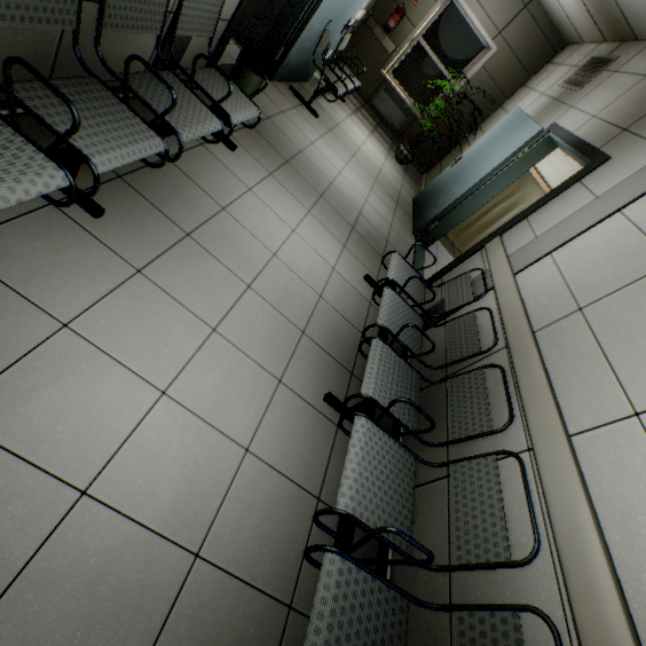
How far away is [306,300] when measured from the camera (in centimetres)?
290

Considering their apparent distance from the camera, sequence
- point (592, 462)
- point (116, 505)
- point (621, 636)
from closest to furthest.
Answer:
1. point (621, 636)
2. point (116, 505)
3. point (592, 462)

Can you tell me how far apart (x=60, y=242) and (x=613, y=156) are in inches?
157

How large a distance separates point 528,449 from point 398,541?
0.80 metres

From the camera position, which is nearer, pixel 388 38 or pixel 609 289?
pixel 609 289

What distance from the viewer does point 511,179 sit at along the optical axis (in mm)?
4677

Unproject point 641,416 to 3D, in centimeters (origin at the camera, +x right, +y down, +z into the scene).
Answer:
(135, 40, 149)

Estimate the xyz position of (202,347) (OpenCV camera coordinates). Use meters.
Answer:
(-0.66, 0.14, 2.04)

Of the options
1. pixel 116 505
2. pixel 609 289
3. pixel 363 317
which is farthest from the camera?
pixel 363 317

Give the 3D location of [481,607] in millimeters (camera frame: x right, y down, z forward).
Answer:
(616, 1103, 1386)

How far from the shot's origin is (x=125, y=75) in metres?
1.93

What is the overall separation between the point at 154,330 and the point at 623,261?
2.70m

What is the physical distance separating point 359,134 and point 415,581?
21.7ft

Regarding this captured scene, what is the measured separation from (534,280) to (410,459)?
1686 millimetres

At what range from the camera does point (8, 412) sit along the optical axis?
1.37 meters

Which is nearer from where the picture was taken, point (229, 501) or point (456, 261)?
point (229, 501)

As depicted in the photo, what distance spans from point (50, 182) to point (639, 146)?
3847 mm

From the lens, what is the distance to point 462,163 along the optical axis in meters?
5.71

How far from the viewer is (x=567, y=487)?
1.49 metres

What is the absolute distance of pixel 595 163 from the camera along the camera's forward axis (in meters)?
3.04

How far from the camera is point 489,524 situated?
1599 millimetres

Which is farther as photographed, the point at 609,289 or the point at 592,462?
the point at 609,289

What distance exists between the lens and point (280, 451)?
2017 mm
